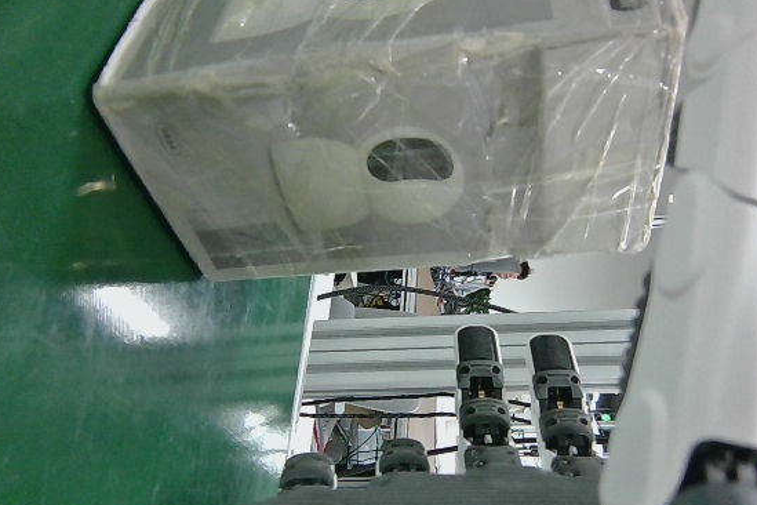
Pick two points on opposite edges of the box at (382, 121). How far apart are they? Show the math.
Physical size ≈ 16.4 cm
Edge pixels: (106, 121), (669, 121)
Apparent size = 669 - 106 = 563 px
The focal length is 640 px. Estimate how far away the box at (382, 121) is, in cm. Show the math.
Depth = focal length * physical size / apparent size = 640 * 16.4 / 563 = 18.6 cm
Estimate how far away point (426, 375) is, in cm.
49.9
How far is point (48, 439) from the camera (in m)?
0.157
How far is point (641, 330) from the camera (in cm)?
9.5
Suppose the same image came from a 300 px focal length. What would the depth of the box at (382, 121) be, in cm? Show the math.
Depth = focal length * physical size / apparent size = 300 * 16.4 / 563 = 8.7 cm
